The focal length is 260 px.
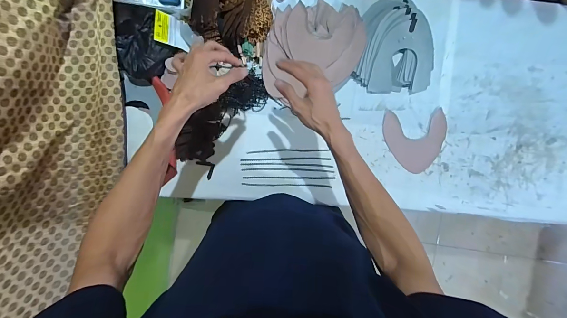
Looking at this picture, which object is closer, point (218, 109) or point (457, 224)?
point (218, 109)

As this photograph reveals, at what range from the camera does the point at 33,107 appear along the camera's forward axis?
0.54 m

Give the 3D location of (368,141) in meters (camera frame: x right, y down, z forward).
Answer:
(0.224, -0.047, 0.696)

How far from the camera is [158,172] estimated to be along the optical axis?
15.52 inches

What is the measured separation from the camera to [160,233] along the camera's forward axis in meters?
1.34

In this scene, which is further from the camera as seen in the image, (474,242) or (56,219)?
(474,242)

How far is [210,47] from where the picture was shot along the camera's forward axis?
448 millimetres

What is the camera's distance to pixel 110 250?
0.34m

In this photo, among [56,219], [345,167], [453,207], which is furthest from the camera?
[453,207]

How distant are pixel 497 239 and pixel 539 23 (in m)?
1.26

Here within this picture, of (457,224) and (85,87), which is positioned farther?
(457,224)

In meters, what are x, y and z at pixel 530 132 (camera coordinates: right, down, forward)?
(0.662, -0.072, 0.709)

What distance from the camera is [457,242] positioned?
1.57 metres

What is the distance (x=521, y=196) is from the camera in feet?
2.32

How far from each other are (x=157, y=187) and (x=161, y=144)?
0.07 metres

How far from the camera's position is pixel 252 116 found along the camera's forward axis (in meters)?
0.68

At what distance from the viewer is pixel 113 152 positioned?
0.61 m

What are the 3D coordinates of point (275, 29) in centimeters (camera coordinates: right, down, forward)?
(-2.0, -32.5, 65.9)

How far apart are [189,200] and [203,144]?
86.2 cm

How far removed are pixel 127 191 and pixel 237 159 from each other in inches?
13.49

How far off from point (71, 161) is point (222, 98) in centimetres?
37.8

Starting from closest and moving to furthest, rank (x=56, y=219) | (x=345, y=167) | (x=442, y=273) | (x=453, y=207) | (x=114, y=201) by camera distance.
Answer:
(x=114, y=201) → (x=345, y=167) → (x=56, y=219) → (x=453, y=207) → (x=442, y=273)

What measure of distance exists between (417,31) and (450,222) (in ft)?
4.32
